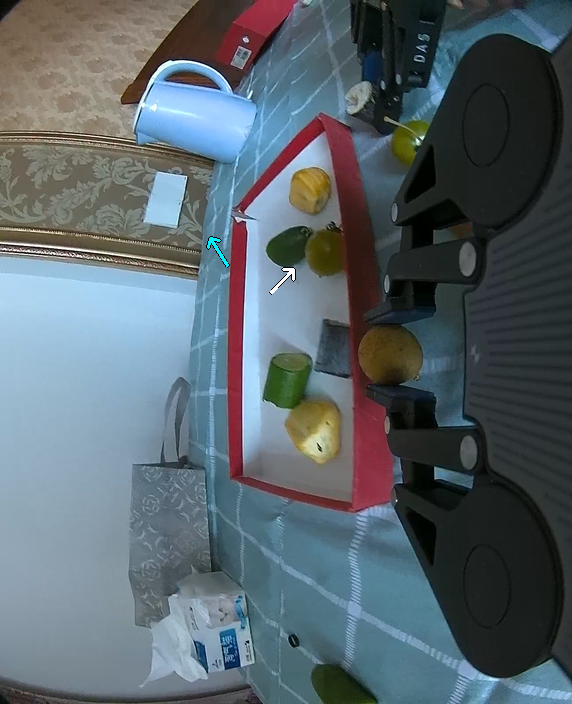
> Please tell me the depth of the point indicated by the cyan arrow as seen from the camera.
~64.2 cm
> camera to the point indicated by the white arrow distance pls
~31.1 cm
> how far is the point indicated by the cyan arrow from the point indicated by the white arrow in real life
~40.6 cm
